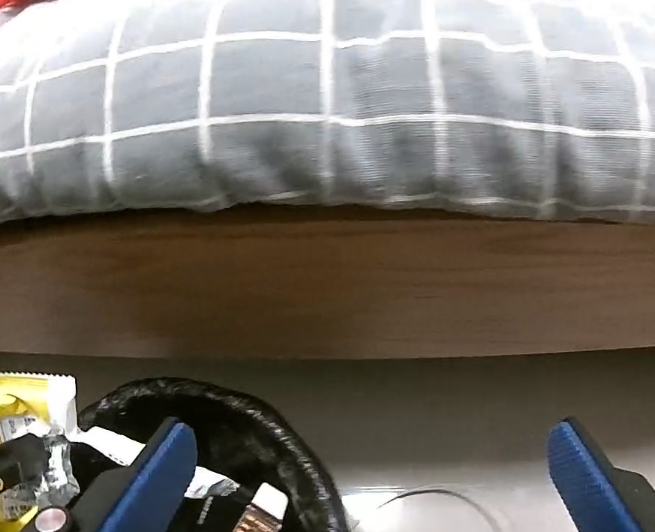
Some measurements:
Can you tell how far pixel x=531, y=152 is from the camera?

6.8in

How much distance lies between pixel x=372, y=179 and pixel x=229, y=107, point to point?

2.6in

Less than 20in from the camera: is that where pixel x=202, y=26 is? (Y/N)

Y

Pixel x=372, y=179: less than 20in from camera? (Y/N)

Y

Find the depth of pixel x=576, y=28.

6.8in

